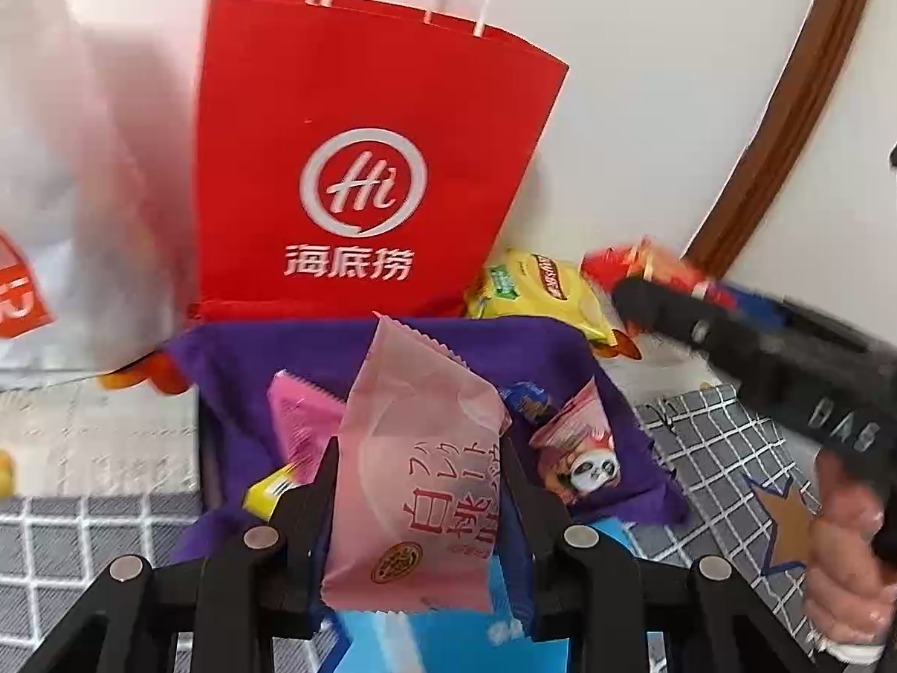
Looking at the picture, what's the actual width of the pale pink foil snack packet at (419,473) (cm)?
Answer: 3.5
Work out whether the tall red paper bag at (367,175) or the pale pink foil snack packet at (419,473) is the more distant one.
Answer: tall red paper bag
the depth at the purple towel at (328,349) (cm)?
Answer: 36.3
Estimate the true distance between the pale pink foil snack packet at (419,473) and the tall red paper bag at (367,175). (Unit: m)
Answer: 0.242
